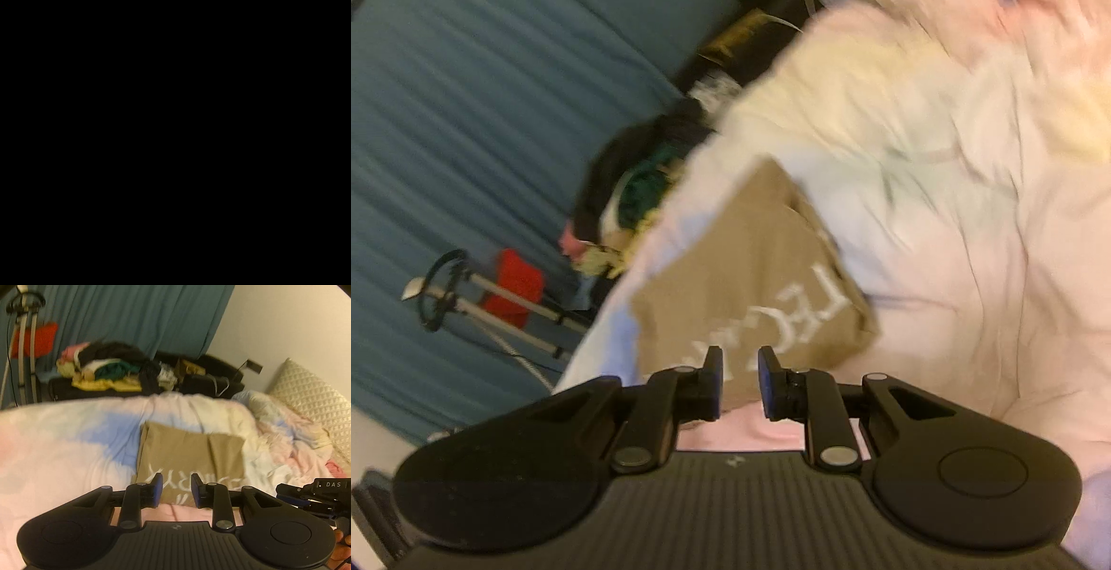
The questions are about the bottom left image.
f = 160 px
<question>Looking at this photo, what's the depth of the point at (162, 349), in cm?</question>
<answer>Around 146.0 centimetres.</answer>
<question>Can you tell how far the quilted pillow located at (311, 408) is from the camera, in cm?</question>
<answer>Maybe 88.6 centimetres.</answer>
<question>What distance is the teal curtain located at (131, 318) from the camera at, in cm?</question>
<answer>The camera is 107.7 centimetres from the teal curtain located at (131, 318).</answer>
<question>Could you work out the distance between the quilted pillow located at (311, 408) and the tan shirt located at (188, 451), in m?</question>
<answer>approx 1.122 metres</answer>
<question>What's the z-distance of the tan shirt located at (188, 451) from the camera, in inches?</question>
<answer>About 13.7 inches.</answer>
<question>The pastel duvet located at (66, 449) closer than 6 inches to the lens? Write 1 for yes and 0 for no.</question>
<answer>0</answer>
